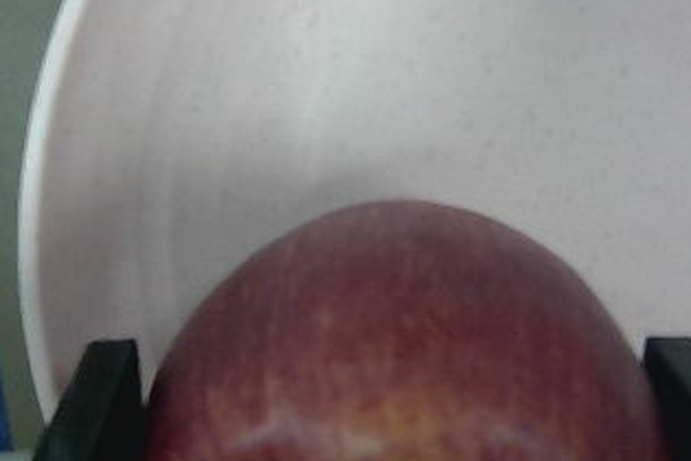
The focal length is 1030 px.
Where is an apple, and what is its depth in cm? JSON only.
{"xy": [409, 457], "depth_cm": 11.1}
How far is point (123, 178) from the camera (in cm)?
15.4
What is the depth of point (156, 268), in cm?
16.2
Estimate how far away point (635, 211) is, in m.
0.173
